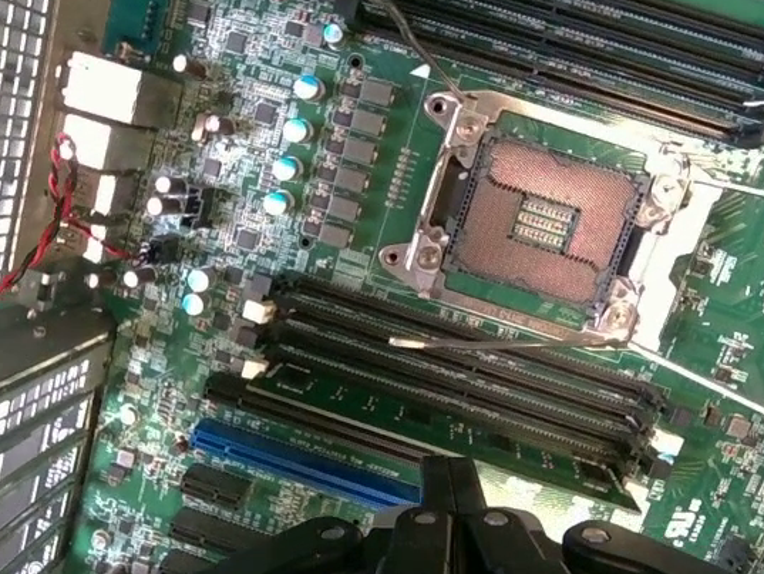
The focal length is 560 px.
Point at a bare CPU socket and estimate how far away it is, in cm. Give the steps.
Pixel: (537, 224)
Endpoints: (465, 198), (623, 248)
Size in pixels = √((623 − 465)² + (248 − 198)²) = 166 px
Real size ≈ 5.8 cm
Depth = focal length × real size ÷ size in pixels = 560 × 5.8 ÷ 166 = 19.6 cm
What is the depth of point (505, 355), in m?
0.20
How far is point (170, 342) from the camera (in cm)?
21.9
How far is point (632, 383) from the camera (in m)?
0.20
